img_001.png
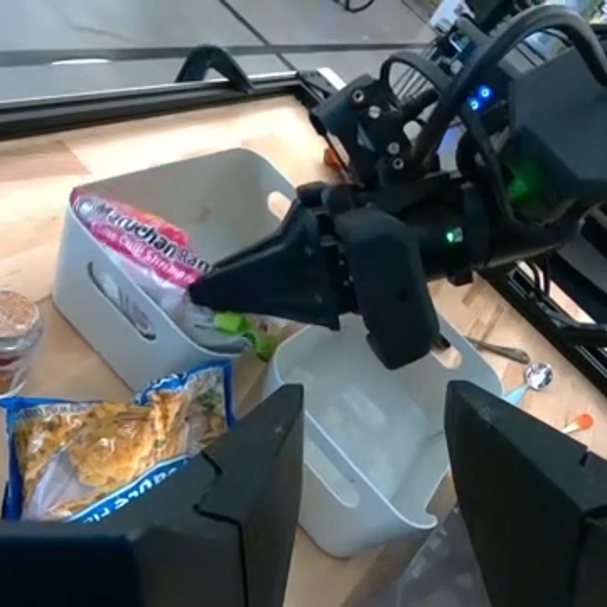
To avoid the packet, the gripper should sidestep right.
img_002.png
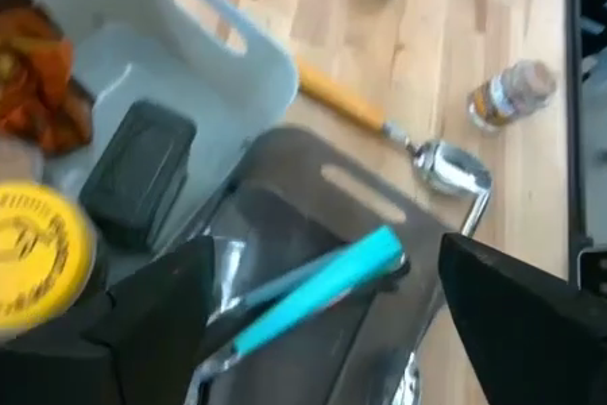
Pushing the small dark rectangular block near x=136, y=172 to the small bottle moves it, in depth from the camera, farther
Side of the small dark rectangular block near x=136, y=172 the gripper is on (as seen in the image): right
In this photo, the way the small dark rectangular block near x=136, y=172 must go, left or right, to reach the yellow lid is left.
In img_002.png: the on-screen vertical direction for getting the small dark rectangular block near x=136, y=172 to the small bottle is up
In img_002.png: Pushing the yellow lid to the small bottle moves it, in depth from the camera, farther
